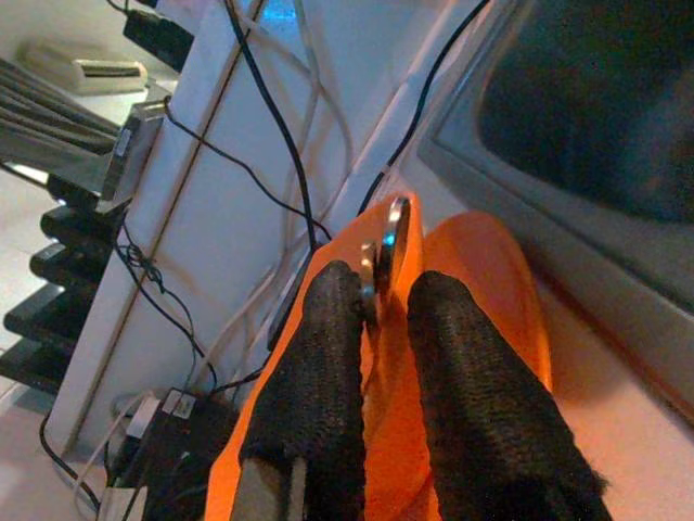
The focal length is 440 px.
depth from camera for the point at x=451, y=162
(A) 5.8cm (B) 33.3cm (C) 10.3cm (D) 18.6cm
Answer:
B
distance from camera to the thin metal spoon at x=388, y=244?
(A) 11.3cm (B) 6.6cm (C) 19.3cm (D) 3.8cm
Answer:
A
The point at x=84, y=288 vs the point at x=462, y=224: how much deeper into the scene is the first?
(A) 19.4cm (B) 10.2cm (C) 36.7cm
Answer:
C
Is the point at x=502, y=193 nearer the camera than the point at x=345, y=117, or is it the reverse?
(A) the point at x=502, y=193 (B) the point at x=345, y=117
Answer:
A
Checking: how far is the point at x=462, y=224 from the thin metal spoon at x=388, y=244?
(A) 22.4cm (B) 12.2cm
Answer:
B
Distance of the point at x=419, y=93 from the lens?
(A) 45.1cm (B) 67.3cm
Answer:
A
Estimate depth: the point at x=193, y=55.
(A) 41.7cm (B) 24.6cm
Answer:
A
what's the real distance the point at x=84, y=288 to the point at x=502, y=193
(A) 95.9cm (B) 57.0cm (C) 161.2cm
Answer:
B
